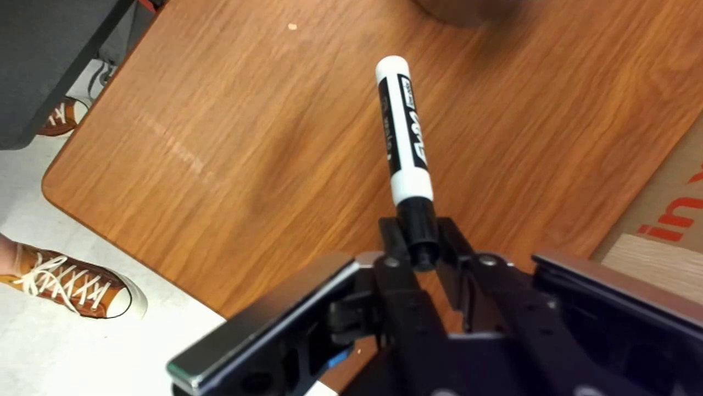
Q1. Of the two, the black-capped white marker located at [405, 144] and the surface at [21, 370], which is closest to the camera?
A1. The black-capped white marker located at [405, 144].

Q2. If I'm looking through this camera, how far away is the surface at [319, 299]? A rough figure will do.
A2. 11 cm.

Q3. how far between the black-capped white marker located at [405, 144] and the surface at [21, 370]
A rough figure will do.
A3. 127 cm.

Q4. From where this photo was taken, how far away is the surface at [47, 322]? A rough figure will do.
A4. 99 cm.

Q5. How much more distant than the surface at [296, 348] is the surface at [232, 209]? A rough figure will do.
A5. 18 cm.

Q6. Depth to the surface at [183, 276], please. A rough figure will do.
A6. 28 cm.

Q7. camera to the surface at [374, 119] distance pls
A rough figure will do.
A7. 27 cm.

